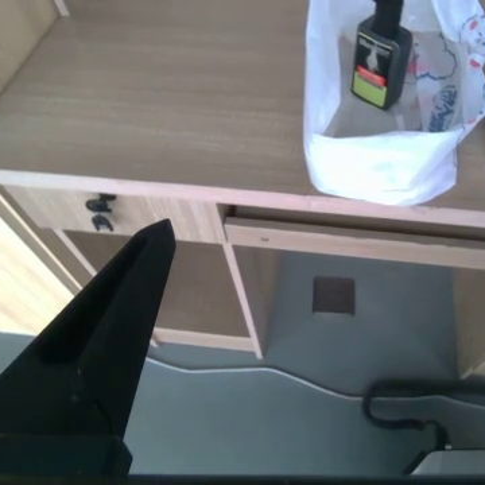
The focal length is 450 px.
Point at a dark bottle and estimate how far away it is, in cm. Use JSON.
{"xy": [384, 39], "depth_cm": 49.8}
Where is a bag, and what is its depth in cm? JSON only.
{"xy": [380, 154], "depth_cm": 41.7}
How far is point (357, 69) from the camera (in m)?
0.549
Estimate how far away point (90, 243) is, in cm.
75.9
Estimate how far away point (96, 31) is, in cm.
67.2
